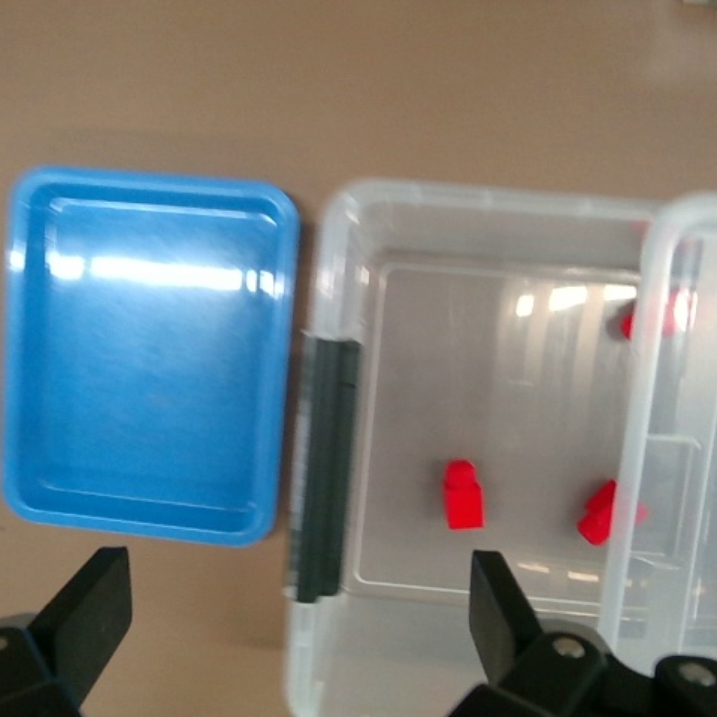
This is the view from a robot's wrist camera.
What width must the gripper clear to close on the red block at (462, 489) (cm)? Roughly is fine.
3
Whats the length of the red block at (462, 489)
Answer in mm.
59
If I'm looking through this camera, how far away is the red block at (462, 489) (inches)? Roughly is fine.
20
